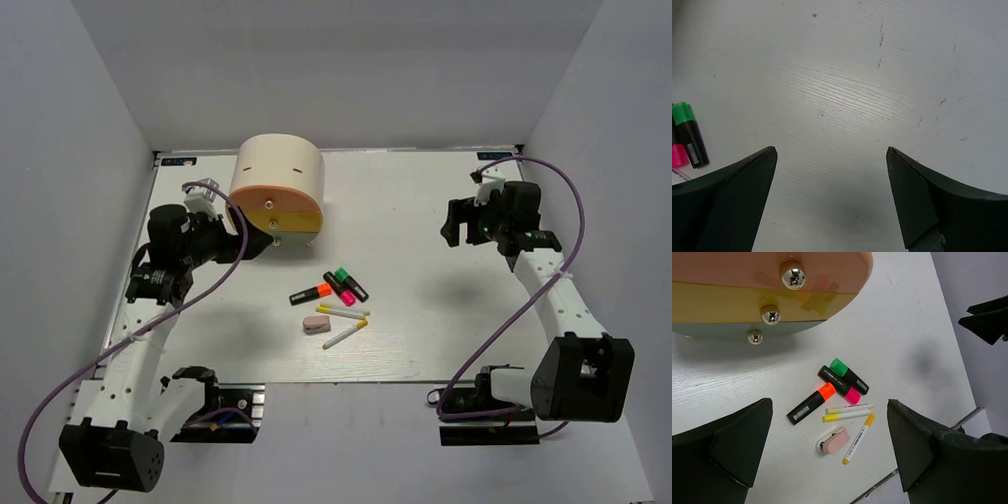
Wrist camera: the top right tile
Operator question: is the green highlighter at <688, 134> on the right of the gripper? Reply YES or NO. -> NO
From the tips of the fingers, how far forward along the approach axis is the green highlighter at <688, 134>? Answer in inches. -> 4.3 in
